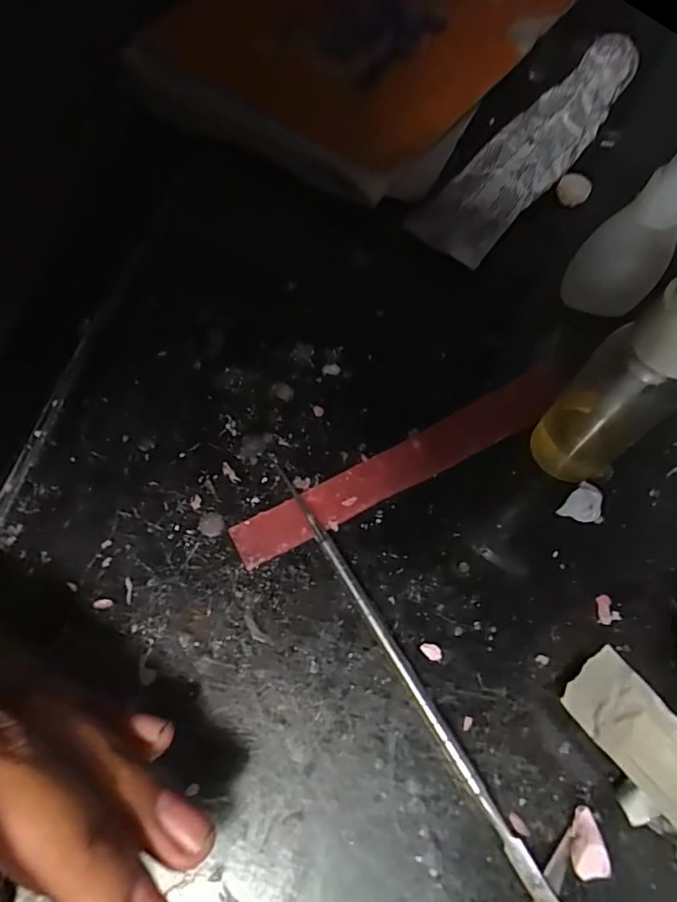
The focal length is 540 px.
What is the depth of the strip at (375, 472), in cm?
20.3
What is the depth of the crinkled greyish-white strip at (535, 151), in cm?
26.5
